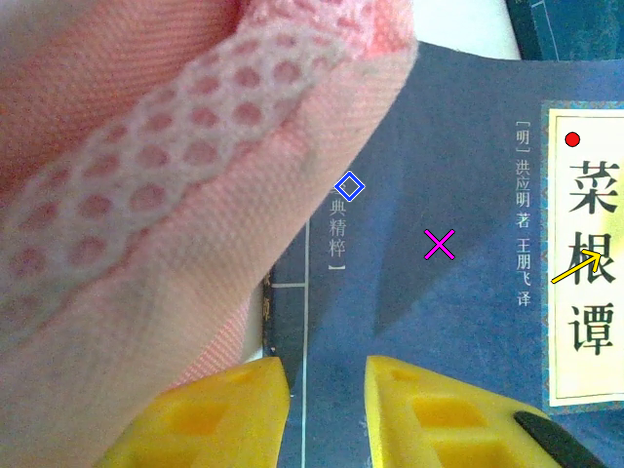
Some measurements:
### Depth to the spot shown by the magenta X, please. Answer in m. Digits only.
0.107

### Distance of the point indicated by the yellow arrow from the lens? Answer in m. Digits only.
0.119

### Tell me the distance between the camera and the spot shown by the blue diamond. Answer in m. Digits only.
0.099

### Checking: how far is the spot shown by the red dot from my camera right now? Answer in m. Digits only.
0.115

